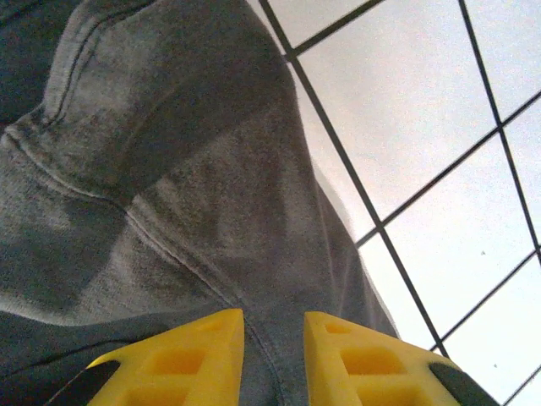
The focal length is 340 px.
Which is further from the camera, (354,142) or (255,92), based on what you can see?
(354,142)

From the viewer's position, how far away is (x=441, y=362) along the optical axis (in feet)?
0.210

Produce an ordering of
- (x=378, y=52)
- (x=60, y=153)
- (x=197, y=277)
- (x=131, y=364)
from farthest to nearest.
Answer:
1. (x=378, y=52)
2. (x=197, y=277)
3. (x=60, y=153)
4. (x=131, y=364)

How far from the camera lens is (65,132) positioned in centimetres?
11.1

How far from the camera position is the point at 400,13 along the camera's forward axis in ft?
0.533

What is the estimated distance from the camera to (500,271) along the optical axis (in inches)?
8.80

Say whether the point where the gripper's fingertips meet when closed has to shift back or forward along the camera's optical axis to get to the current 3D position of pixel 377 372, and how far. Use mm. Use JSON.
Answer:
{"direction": "back", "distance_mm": 21}

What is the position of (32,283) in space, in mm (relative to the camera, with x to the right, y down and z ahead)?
(-80, 27, 112)

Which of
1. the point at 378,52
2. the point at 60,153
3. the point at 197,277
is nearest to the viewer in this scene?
the point at 60,153

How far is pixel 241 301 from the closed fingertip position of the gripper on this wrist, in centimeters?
5.0

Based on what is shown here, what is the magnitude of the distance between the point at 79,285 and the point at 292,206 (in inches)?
3.44

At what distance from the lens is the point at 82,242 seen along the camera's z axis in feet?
0.383

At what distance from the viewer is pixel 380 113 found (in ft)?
0.555

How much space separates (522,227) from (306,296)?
0.172m

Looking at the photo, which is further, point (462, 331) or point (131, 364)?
point (462, 331)

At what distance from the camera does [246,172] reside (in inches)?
5.47

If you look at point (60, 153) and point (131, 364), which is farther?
point (60, 153)

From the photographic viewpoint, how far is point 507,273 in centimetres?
22.7

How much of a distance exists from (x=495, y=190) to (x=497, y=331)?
0.341 ft

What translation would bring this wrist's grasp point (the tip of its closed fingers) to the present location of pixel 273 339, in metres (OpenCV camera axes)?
(0.001, 0.026, 0.055)

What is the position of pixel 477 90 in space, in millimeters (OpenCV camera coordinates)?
(118, -65, 188)

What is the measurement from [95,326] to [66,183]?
2.33 inches

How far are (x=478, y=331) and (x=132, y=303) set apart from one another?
0.737 ft

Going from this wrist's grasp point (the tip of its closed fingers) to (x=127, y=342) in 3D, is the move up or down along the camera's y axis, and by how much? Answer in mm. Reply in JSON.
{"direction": "down", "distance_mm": 24}

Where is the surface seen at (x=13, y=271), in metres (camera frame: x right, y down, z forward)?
(-0.084, 0.022, 0.109)

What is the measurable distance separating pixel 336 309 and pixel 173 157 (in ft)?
0.332

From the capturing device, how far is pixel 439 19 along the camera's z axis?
0.560 ft
